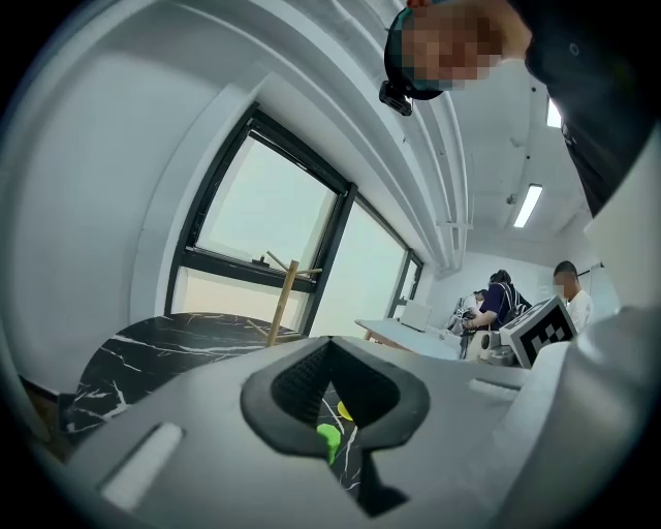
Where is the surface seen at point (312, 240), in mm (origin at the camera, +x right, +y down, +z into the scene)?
(-130, -156, 1179)

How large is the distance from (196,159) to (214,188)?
0.297 m

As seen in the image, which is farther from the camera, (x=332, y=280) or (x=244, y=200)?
(x=332, y=280)

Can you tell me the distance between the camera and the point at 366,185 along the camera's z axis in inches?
46.65

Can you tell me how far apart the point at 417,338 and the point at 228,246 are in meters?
1.525

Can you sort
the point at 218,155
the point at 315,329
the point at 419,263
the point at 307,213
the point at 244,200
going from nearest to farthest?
1. the point at 218,155
2. the point at 244,200
3. the point at 307,213
4. the point at 315,329
5. the point at 419,263

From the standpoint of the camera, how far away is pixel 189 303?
670 mm

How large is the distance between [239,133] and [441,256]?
3.590 meters

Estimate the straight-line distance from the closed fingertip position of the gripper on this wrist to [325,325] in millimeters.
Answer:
1437

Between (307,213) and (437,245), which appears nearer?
(307,213)

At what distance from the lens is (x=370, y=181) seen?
43.53 inches

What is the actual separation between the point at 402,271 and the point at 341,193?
1.783 meters

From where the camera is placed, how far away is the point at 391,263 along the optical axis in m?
2.149

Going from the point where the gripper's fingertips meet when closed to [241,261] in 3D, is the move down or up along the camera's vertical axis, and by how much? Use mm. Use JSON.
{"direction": "up", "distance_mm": 46}

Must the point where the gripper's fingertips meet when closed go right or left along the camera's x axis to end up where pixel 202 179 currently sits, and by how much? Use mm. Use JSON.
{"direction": "left", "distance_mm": 586}

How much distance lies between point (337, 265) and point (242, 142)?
1.118 meters

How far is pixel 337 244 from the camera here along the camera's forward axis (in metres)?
1.191

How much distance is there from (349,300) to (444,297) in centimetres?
301.3

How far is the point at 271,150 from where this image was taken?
0.820 metres

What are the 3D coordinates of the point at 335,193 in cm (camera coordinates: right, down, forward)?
(4.7, -54.6, 121.5)

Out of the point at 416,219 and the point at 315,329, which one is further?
the point at 416,219

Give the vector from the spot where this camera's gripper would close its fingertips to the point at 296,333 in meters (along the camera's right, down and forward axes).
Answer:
(-0.164, 0.296, 0.592)

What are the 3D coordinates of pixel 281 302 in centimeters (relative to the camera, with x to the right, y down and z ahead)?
(-12.2, 10.6, 38.0)

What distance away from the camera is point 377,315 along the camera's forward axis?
85.12 inches

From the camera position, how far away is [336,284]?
1.411 metres

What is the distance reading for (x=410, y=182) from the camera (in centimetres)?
124.5

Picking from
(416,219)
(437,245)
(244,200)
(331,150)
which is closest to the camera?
(244,200)
